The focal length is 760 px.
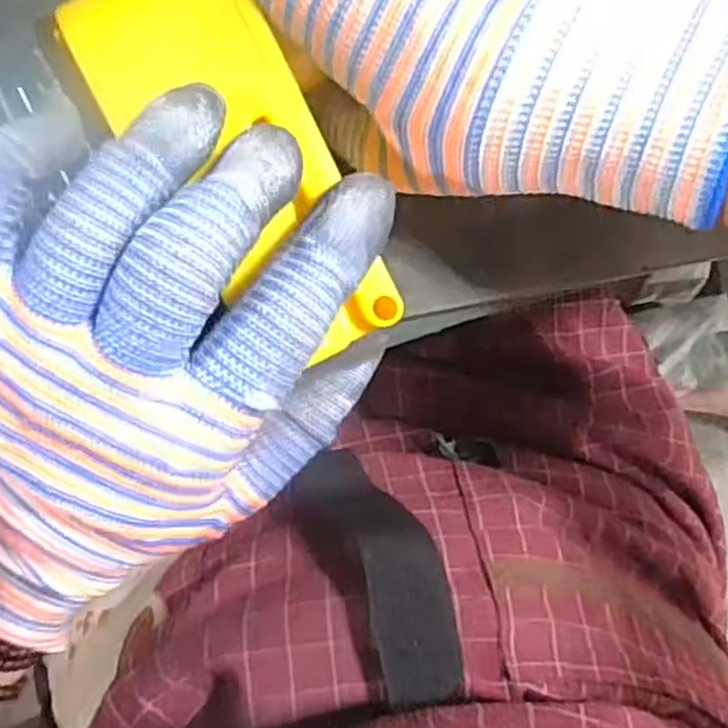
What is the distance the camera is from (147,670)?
0.959 feet

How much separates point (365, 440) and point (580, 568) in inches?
4.64

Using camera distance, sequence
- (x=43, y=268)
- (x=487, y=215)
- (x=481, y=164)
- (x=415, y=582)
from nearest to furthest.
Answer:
1. (x=43, y=268)
2. (x=481, y=164)
3. (x=487, y=215)
4. (x=415, y=582)

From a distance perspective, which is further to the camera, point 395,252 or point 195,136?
point 395,252

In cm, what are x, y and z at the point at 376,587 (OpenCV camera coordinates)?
(0.4, 7.8, 27.2)

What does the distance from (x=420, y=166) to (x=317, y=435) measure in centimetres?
8.0

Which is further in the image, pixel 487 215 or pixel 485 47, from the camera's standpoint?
pixel 487 215

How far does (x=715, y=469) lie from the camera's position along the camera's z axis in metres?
1.115

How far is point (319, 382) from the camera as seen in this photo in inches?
8.28

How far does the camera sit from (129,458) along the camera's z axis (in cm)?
17.8

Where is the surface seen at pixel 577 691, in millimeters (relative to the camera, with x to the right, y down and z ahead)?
(75, 115, 278)

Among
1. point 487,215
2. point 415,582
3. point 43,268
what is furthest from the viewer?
point 415,582

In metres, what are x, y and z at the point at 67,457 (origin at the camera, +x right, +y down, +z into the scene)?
(-0.071, 0.022, 0.181)

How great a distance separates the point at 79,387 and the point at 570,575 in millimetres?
218

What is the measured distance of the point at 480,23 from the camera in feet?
0.574

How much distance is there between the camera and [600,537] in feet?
1.148

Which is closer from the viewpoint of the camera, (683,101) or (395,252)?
(683,101)

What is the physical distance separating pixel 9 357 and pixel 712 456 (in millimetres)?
1101

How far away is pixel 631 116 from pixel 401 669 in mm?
188

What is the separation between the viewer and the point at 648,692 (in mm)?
288

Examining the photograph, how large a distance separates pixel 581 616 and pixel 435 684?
6.8 cm

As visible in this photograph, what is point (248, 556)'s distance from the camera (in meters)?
0.317

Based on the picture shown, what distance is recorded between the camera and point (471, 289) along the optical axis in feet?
0.839
